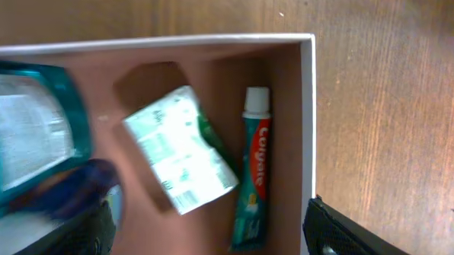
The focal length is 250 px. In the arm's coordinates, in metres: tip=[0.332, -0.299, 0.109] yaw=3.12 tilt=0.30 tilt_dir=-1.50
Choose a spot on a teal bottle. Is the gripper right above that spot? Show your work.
Teal bottle: at (19, 136)
Where the gripper would land: (213, 154)
Gap right in the image ≈ -0.100 m
Gap up in the image ≈ 0.022 m
Image right, in the arm's axes = (cos(yaw), sin(yaw)) = (cos(3.12), sin(3.12)) = (-1.000, 0.022)
Image up, in the arm's axes = (-sin(yaw), cos(yaw)) = (-0.022, -1.000)
Move = gap right × image right + gap up × image up = -0.100 × (-1.000, 0.022) + 0.022 × (-0.022, -1.000) = (0.100, -0.024) m
Target = tip + move = (0.332, -0.299) + (0.100, -0.024) = (0.432, -0.323) m
Distance to move = √(0.100² + (-0.024)²) = 0.103 m
Lined up (within 0.02 m)? 0.103 ≥ 0.02, so no
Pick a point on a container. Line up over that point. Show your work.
Container: at (307, 118)
Where the gripper would land: (213, 154)
Gap right in the image ≈ 0.047 m
Gap up in the image ≈ 0.034 m
Image right, in the arm's axes = (cos(yaw), sin(yaw)) = (cos(3.12), sin(3.12)) = (-1.000, 0.022)
Image up, in the arm's axes = (-sin(yaw), cos(yaw)) = (-0.022, -1.000)
Move = gap right × image right + gap up × image up = 0.047 × (-1.000, 0.022) + 0.034 × (-0.022, -1.000) = (-0.048, -0.033) m
Target = tip + move = (0.332, -0.299) + (-0.048, -0.033) = (0.284, -0.332) m
Distance to move = √((-0.048)² + (-0.033)²) = 0.058 m
Already lined up (within 0.02 m)? 0.058 ≥ 0.02, so no
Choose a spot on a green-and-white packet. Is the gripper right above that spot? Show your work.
Green-and-white packet: at (182, 149)
Where the gripper would land: (213, 154)
Gap right in the image ≈ -0.022 m
Gap up in the image ≈ 0.005 m
Image right, in the arm's axes = (cos(yaw), sin(yaw)) = (cos(3.12), sin(3.12)) = (-1.000, 0.022)
Image up, in the arm's axes = (-sin(yaw), cos(yaw)) = (-0.022, -1.000)
Move = gap right × image right + gap up × image up = -0.022 × (-1.000, 0.022) + 0.005 × (-0.022, -1.000) = (0.022, -0.005) m
Target = tip + move = (0.332, -0.299) + (0.022, -0.005) = (0.354, -0.304) m
Distance to move = √(0.022² + (-0.005)²) = 0.023 m
Lined up (within 0.02 m)? 0.023 ≥ 0.02, so no
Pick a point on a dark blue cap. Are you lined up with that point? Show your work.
Dark blue cap: at (73, 189)
Where the gripper would land: (213, 154)
Gap right in the image ≈ -0.092 m
Gap up in the image ≈ -0.020 m
Image right, in the arm's axes = (cos(yaw), sin(yaw)) = (cos(3.12), sin(3.12)) = (-1.000, 0.022)
Image up, in the arm's axes = (-sin(yaw), cos(yaw)) = (-0.022, -1.000)
Move = gap right × image right + gap up × image up = -0.092 × (-1.000, 0.022) + (-0.020) × (-0.022, -1.000) = (0.092, 0.018) m
Target = tip + move = (0.332, -0.299) + (0.092, 0.018) = (0.424, -0.281) m
Distance to move = √(0.092² + 0.018²) = 0.094 m
Lined up (within 0.02 m)? 0.094 ≥ 0.02, so no
